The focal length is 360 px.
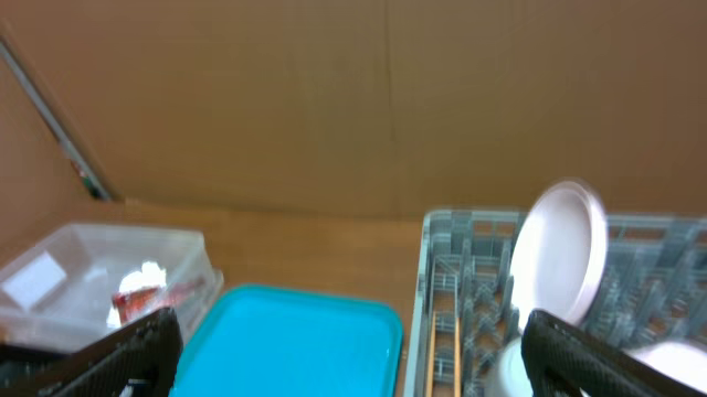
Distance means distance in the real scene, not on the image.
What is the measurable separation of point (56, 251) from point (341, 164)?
53.9 centimetres

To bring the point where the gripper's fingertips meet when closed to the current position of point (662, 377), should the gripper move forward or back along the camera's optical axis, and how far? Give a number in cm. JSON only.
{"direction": "back", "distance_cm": 3.4}

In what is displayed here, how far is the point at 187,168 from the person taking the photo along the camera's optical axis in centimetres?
79.9

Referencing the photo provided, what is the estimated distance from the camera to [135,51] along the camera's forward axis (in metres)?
0.654

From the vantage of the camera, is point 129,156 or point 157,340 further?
point 129,156

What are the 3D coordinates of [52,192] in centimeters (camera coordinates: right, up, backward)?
(-77.7, 1.2, -92.5)

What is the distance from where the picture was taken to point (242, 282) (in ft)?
2.049

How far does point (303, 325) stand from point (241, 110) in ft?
1.305

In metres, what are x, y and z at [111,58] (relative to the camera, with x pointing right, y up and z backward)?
(-0.459, 0.265, -0.681)

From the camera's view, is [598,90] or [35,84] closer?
[598,90]

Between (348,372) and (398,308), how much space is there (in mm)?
121

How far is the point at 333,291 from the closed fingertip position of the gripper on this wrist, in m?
0.501

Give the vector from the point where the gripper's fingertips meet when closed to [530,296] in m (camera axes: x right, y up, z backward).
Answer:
(0.220, -0.086, -0.339)

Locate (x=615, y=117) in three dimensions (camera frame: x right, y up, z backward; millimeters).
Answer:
(366, 110, -490)

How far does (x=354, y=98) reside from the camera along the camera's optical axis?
585 millimetres

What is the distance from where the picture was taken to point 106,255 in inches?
26.95

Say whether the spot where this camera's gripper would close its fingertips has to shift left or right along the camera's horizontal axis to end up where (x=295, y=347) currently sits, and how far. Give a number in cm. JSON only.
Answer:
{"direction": "left", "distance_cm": 7.7}

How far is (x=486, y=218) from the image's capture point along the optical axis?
1.731 ft

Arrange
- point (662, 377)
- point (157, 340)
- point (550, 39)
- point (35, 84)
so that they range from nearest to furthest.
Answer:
point (662, 377) < point (157, 340) < point (550, 39) < point (35, 84)

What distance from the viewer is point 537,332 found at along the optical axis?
0.089 m

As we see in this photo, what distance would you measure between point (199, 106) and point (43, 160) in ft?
1.775

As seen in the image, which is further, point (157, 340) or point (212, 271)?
point (212, 271)

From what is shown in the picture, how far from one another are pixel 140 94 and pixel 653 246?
89.7 cm

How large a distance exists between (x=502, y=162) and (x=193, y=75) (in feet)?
1.829

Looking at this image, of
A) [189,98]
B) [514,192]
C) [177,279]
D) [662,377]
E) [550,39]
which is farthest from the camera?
[189,98]

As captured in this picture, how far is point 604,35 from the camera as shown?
439 millimetres

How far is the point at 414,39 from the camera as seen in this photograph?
19.85 inches
